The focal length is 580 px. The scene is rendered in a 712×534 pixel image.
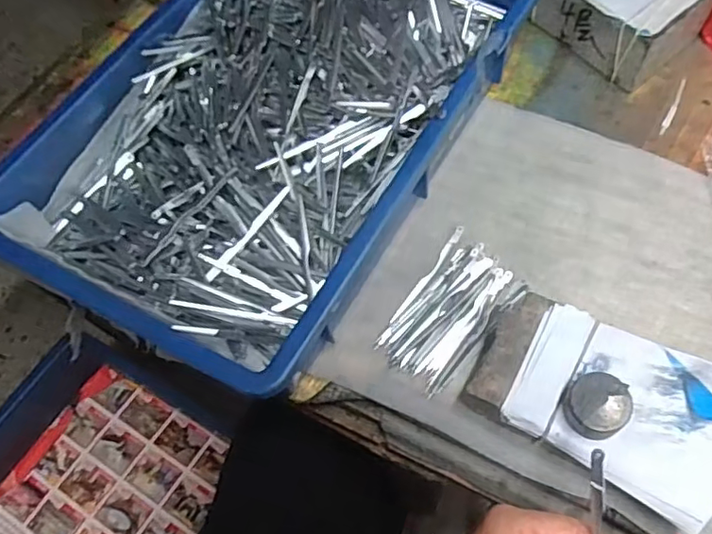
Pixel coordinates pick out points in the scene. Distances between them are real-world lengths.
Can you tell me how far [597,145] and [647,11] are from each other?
11.4 centimetres

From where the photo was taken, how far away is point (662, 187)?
1.543 feet

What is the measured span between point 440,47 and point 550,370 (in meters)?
0.284

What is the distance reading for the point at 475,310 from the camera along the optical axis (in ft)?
1.426

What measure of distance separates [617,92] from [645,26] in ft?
0.212

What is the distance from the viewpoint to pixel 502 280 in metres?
0.444

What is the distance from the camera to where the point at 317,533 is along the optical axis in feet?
1.987

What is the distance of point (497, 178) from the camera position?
493mm

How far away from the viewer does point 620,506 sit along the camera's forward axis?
353 millimetres

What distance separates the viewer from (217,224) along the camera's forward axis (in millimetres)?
476

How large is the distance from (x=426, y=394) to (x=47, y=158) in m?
0.341

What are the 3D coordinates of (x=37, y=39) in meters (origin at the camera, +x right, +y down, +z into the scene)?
(-0.672, -0.483, 1.364)

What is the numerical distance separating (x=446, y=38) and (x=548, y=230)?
0.183 m

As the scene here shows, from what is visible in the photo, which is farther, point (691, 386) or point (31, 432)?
point (31, 432)

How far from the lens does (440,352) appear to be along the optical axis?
0.426 meters

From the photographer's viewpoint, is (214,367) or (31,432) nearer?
(214,367)

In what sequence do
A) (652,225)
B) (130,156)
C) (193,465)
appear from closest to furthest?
(652,225), (130,156), (193,465)

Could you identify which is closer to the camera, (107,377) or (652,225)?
(652,225)

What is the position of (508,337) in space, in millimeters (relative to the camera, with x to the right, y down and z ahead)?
(106, 49, 390)

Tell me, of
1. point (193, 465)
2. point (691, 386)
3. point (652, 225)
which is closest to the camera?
point (691, 386)

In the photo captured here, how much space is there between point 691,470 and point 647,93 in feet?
1.136

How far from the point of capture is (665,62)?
52.7 cm

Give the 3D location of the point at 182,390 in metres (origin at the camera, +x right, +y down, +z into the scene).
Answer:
(-0.238, 0.175, 0.840)
